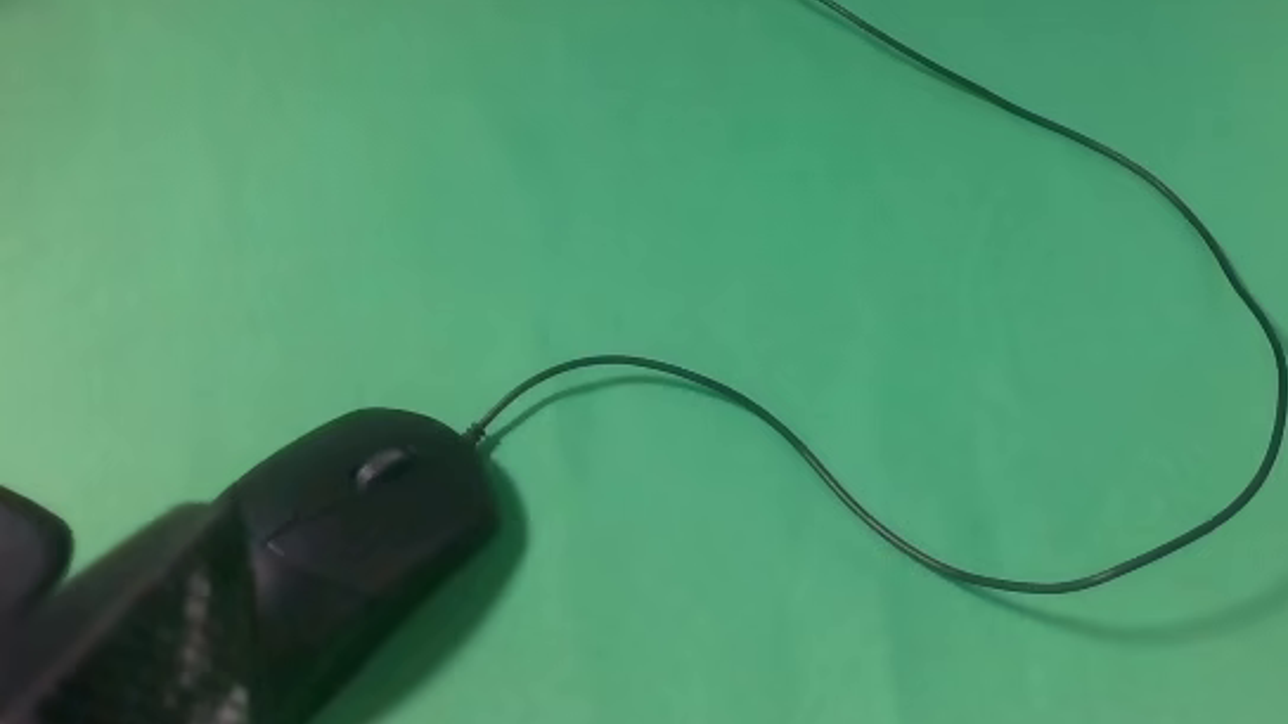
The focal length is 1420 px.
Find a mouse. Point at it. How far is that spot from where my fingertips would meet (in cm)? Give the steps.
Where the fingertips would meet: pixel (807, 555), depth ~ 12.0 cm
Mouse: pixel (365, 512), depth ~ 38.4 cm
Ahead = object depth - fingertip depth = 38.4 - 12.0 = 26.4 cm
Right of the fingertips ~ -10.8 cm
Down from the fingertips ~ 5.6 cm
Straight-line distance = sqrt(ahead**2 + right**2 + down**2) = sqrt(26.4**2 + (-10.8)**2 + 5.6**2) = 29.1 cm
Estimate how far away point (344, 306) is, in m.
0.471
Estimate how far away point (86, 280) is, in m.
0.489
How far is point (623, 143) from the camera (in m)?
0.512
